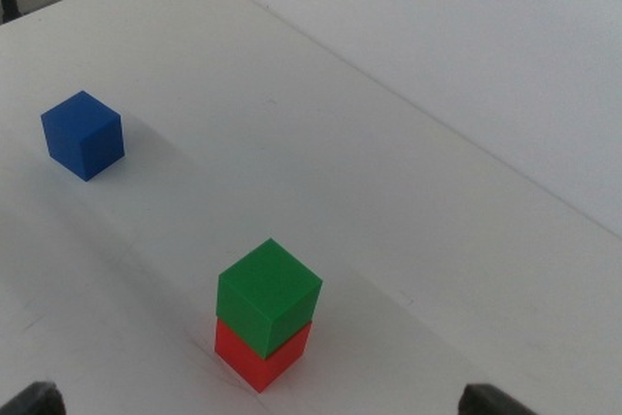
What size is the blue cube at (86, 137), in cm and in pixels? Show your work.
Actual size ≈ 6.9 cm
Opposite edges: (63, 102), (106, 167)
Size in pixels = √((106 - 63)² + (167 - 102)²) = 78 px
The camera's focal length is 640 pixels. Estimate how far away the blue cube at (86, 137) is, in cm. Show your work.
Depth = focal length × actual size / size in pixels = 640 × 6.9 / 78 = 56.6 cm
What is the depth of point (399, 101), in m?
0.686
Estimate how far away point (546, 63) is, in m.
0.588
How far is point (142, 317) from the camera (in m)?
0.519
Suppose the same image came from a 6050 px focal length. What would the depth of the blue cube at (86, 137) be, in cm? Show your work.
Depth = focal length × actual size / size in pixels = 6050 × 6.9 / 78 = 535.2 cm
